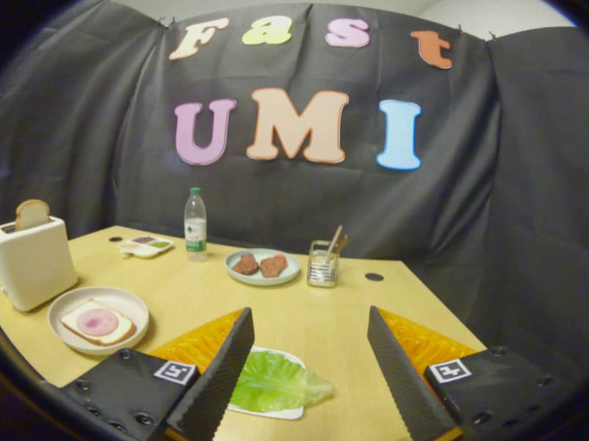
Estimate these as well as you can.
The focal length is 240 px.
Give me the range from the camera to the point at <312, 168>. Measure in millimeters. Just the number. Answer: 893
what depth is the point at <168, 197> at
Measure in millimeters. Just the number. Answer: 982
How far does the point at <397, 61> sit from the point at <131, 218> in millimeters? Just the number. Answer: 1470
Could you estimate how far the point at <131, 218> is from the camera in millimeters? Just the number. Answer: 990
